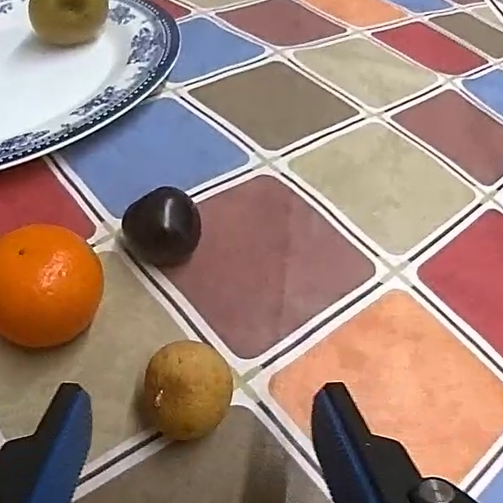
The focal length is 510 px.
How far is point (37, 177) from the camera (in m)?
0.215
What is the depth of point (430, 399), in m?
0.151
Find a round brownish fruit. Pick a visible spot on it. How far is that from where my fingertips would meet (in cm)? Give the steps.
Where the fingertips would meet: at (205, 397), depth ≈ 12.9 cm
Round brownish fruit: at (188, 388), depth ≈ 13.1 cm
Ahead = object depth - fingertip depth = 13.1 - 12.9 = 0.2 cm
Right of the fingertips ≈ -0.5 cm
Down from the fingertips ≈ -0.2 cm
Distance = √(ahead² + right² + down²) = √(0.2² + (-0.5)² + (-0.2)²) = 0.6 cm
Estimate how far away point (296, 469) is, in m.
0.138
